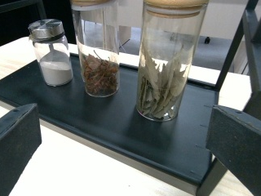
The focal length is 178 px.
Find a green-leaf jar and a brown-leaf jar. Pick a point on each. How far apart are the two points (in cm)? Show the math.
Green-leaf jar: pixel (166, 61), depth ~ 20.2 cm
Brown-leaf jar: pixel (98, 49), depth ~ 25.2 cm
Gap in the image plane ~ 8.5 cm
Depth gap = 25.2 - 20.2 = 5.0 cm
Straight-line distance = sqrt(gap in the image plane**2 + depth gap**2) = sqrt(8.5**2 + 5.0**2) = 9.9 cm
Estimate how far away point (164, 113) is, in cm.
25.0
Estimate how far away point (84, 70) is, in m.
0.287
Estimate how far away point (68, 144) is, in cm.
24.4
